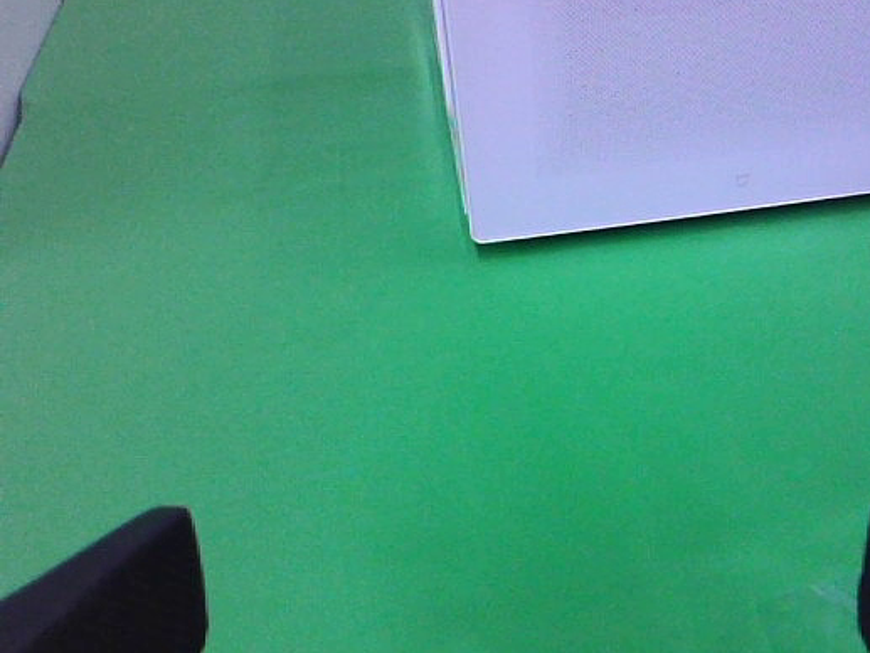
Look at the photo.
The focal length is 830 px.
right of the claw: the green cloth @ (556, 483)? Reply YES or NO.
YES
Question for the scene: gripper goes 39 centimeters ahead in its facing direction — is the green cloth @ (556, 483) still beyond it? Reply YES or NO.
NO
